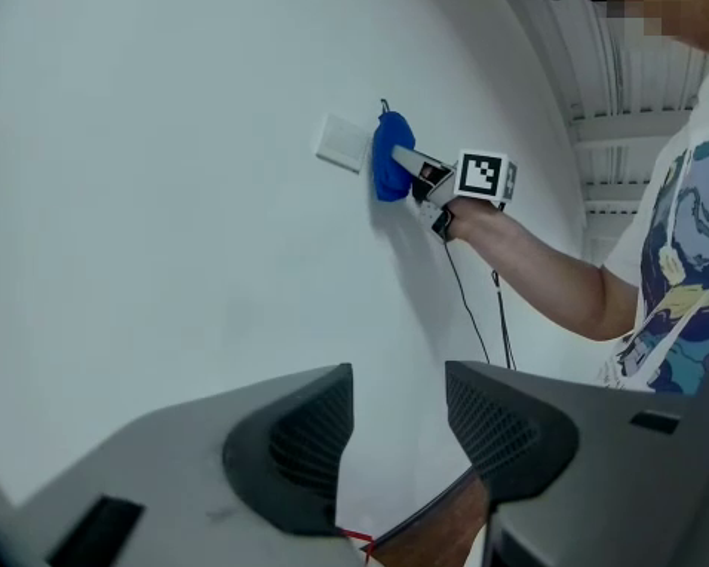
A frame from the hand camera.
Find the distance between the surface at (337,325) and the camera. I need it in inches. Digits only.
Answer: 15.9
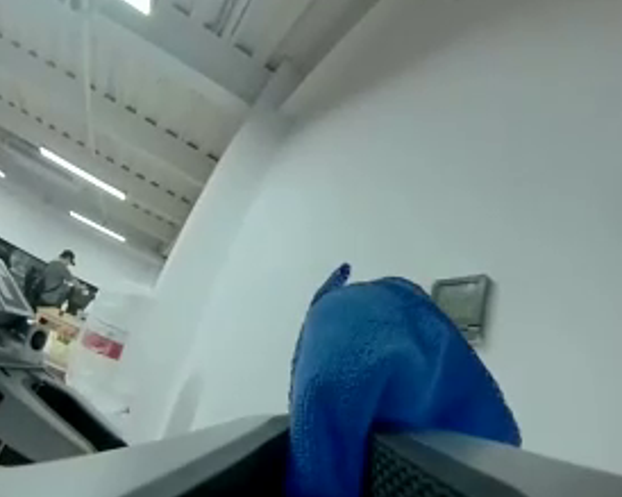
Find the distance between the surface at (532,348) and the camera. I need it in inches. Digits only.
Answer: 11.6
